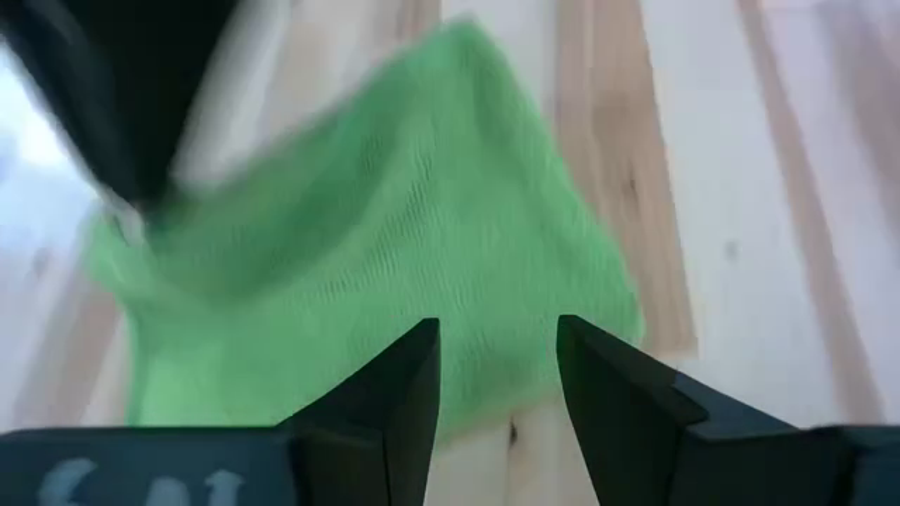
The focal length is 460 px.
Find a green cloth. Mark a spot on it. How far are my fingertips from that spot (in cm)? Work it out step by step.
Where the fingertips would meet: at (496, 337), depth ≈ 11.0 cm
Green cloth: at (381, 267), depth ≈ 17.1 cm
Forward = object depth - fingertip depth = 17.1 - 11.0 = 6.1 cm
Right of the fingertips ≈ -3.7 cm
Down from the fingertips ≈ -1.5 cm
Straight-line distance = sqrt(forward^2 + right^2 + down^2) = sqrt(6.1^2 + (-3.7)^2 + (-1.5)^2) = 7.3 cm
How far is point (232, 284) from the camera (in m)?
0.186
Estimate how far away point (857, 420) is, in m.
0.126
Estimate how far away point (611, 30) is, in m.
0.202
